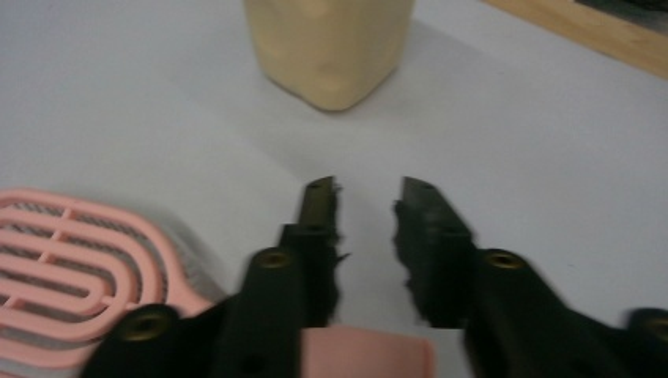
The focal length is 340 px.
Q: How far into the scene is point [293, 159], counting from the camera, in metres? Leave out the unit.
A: 0.205
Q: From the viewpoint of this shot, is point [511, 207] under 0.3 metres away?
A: Yes.
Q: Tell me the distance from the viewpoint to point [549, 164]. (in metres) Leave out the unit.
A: 0.206
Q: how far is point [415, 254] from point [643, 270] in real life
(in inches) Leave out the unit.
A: 6.5
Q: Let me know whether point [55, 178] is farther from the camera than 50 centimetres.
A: No.
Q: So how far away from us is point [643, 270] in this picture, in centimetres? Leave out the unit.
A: 17.3
